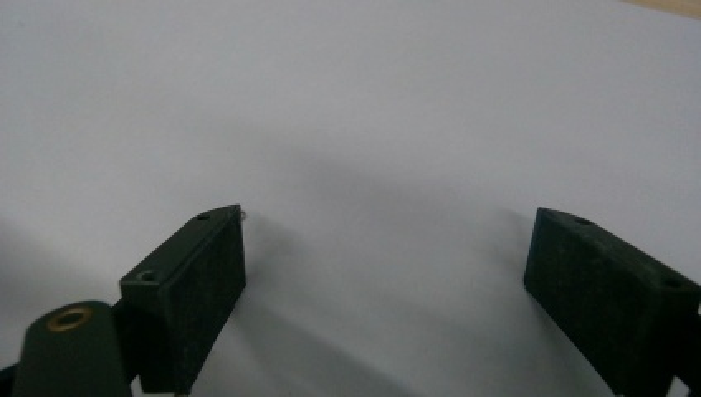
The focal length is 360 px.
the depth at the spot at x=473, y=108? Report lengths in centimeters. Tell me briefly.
Along the camera's viewing axis, the spot at x=473, y=108 is 13.4 cm out.
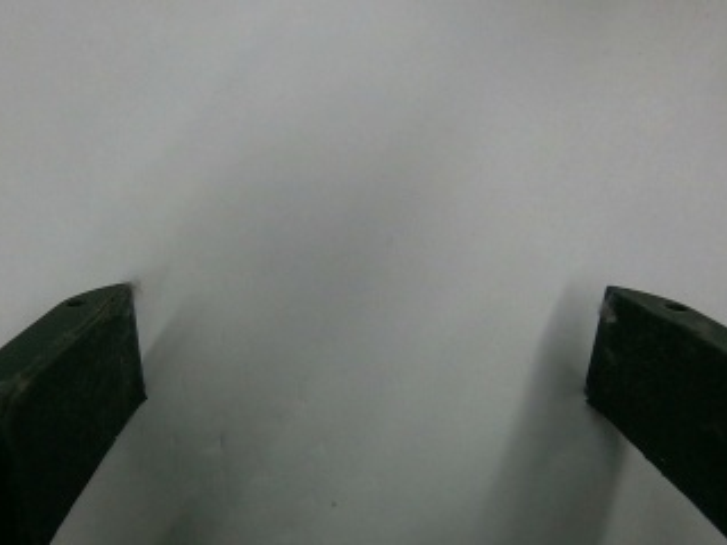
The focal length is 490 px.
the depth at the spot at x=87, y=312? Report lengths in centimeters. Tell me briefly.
Along the camera's viewing axis, the spot at x=87, y=312 is 7.1 cm out.
